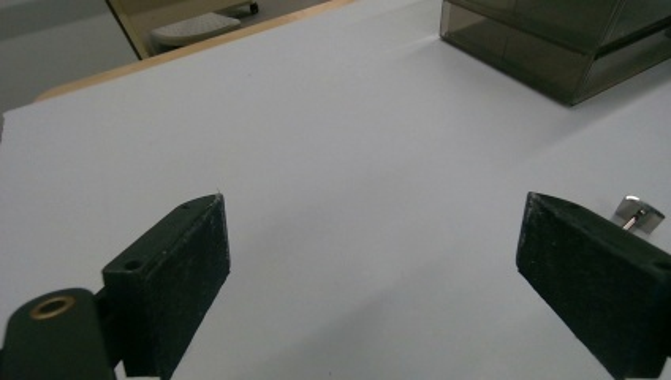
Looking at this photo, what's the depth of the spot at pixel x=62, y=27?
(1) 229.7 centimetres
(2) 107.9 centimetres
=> 2
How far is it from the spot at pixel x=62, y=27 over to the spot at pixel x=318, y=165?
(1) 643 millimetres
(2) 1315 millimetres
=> 2
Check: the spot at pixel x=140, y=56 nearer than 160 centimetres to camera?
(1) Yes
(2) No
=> 1
